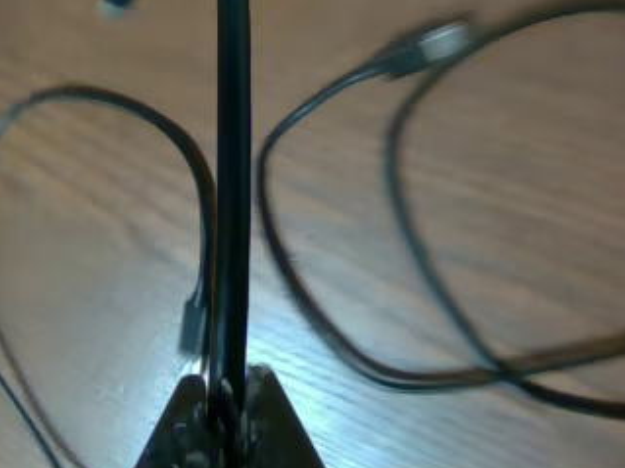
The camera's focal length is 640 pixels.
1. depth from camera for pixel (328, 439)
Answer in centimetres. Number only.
30.2
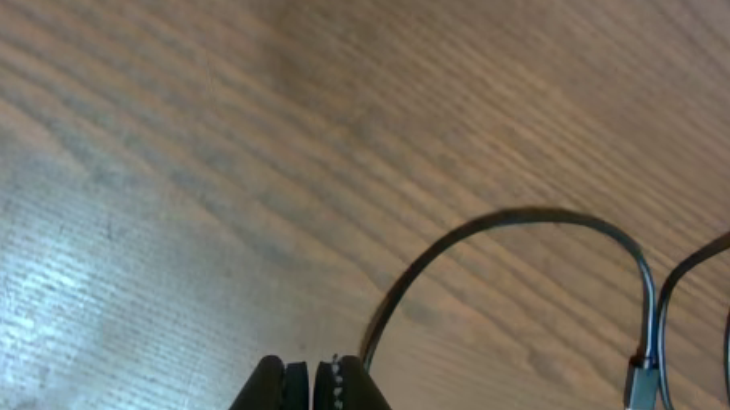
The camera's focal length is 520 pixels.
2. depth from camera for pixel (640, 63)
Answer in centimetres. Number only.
27.9
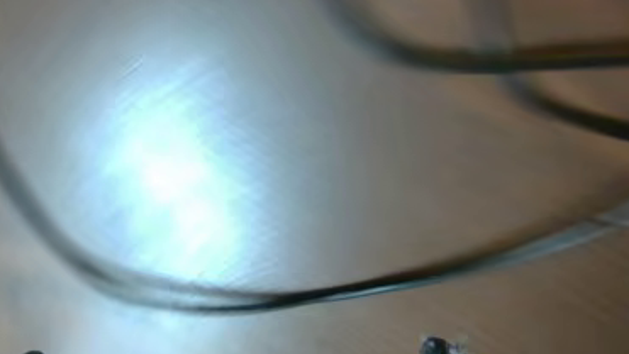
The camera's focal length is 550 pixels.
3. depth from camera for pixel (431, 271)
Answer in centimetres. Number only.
24.4
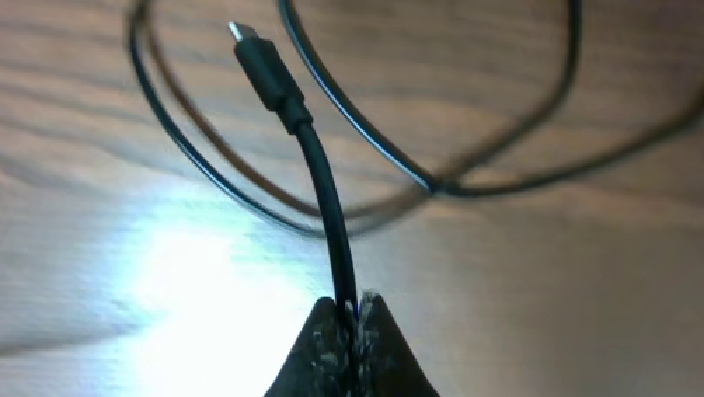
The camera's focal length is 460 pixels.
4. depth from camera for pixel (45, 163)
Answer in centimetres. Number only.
18.4
